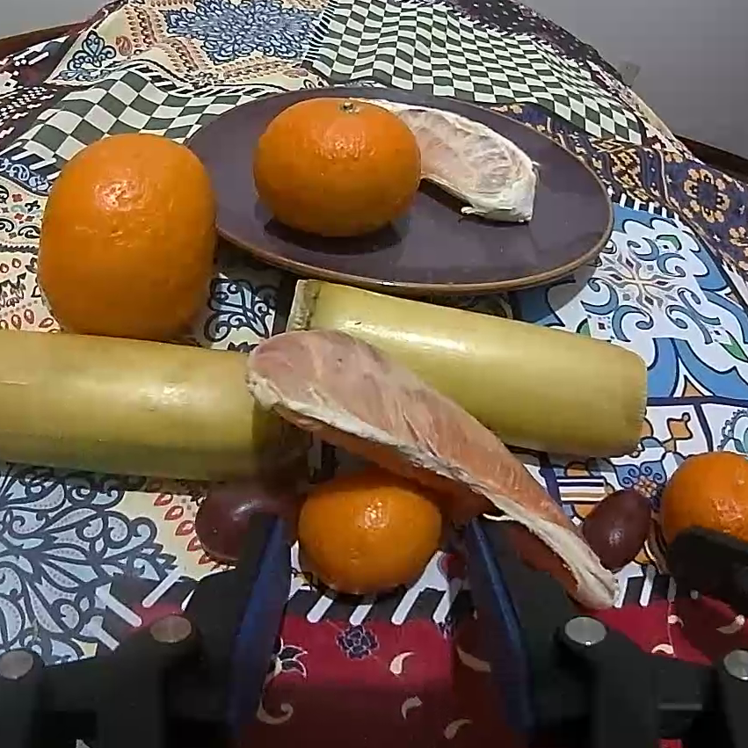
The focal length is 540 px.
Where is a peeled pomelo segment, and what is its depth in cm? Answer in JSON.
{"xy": [481, 163], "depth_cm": 22.6}
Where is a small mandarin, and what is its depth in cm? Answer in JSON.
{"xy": [371, 528], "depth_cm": 11.6}
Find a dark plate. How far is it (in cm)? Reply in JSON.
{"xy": [468, 256], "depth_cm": 20.6}
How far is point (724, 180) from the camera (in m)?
0.311
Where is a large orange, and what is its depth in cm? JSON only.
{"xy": [127, 236], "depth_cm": 12.6}
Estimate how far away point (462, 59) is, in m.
0.378
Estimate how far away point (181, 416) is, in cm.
12.5
